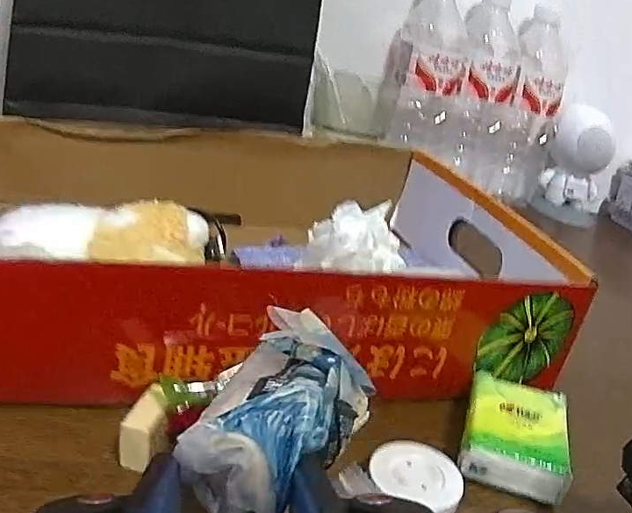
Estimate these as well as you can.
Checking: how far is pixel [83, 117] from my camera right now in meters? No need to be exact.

0.52 m

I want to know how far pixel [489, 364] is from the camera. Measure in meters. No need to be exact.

0.32 m

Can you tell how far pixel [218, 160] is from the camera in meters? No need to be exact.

0.47 m

